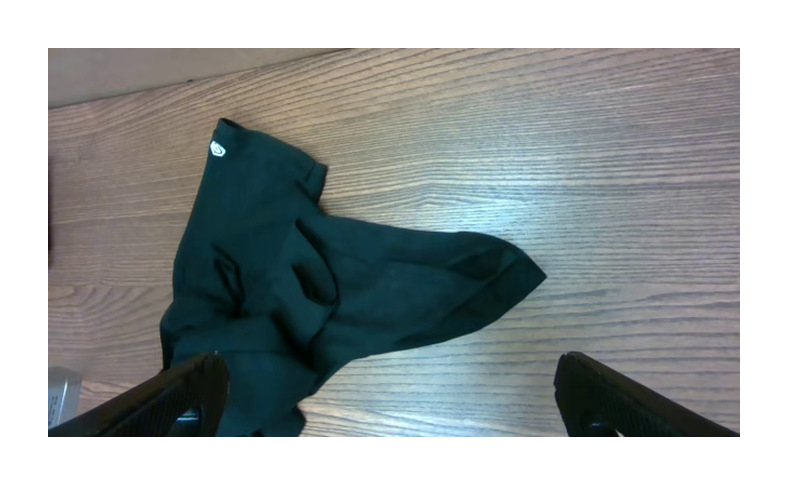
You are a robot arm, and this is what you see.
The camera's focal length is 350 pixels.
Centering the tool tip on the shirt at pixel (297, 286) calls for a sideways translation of nine centimetres to the left.
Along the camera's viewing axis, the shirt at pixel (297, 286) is thirty-four centimetres out.
